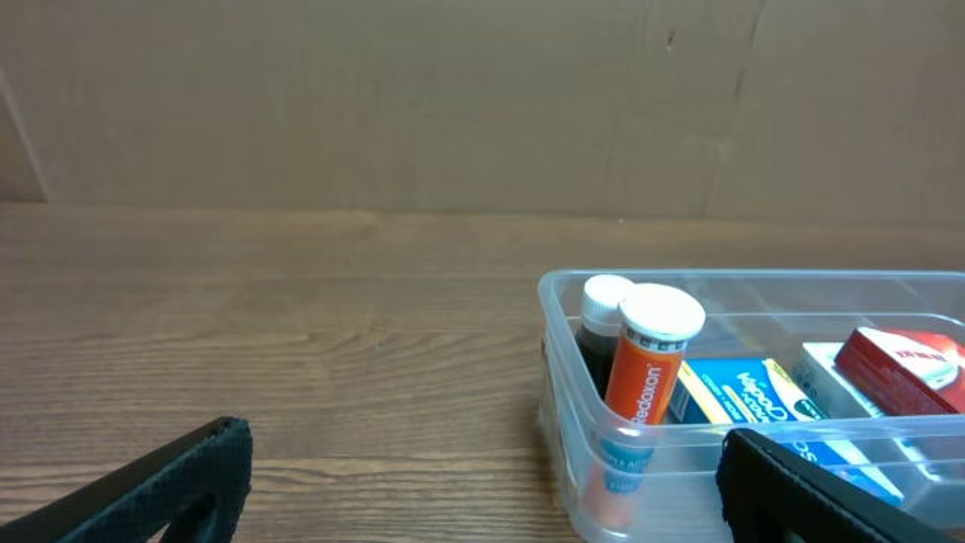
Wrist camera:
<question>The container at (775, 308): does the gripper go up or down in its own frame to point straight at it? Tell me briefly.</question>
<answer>The gripper should go down.</answer>
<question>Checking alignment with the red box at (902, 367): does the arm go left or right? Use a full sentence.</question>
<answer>Aligning the TCP with the red box at (902, 367) requires a shift to the right.</answer>
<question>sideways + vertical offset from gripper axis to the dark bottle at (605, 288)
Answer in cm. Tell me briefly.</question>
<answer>The gripper should go 6.3 centimeters right and 4.7 centimeters down.</answer>
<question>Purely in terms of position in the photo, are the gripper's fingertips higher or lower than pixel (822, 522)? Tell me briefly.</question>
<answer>In the photo, the gripper's fingertips appear higher than pixel (822, 522).</answer>
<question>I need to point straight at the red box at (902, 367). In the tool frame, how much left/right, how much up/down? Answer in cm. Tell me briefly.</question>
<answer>It's 24.0 centimeters right and 9.8 centimeters down.</answer>
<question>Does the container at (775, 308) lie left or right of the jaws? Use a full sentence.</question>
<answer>Compared with the jaws, the container at (775, 308) is off to the right.</answer>
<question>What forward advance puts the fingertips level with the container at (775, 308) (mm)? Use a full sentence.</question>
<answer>Counting only the direction the gripper points, the container at (775, 308) is ahead of the jaw tips by 218 millimeters.</answer>
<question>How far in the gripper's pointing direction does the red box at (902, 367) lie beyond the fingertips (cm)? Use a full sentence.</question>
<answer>The fingertips would draw even with the red box at (902, 367) after a forward move of 15.6 centimeters.</answer>
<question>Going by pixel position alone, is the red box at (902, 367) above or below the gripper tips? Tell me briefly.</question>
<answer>The red box at (902, 367) appears above the gripper tips in the picture.</answer>
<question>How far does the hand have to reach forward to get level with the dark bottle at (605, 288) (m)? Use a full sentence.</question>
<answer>The dark bottle at (605, 288) lies ahead of the gripper tips, along the gripper axis, by 0.154 meters.</answer>
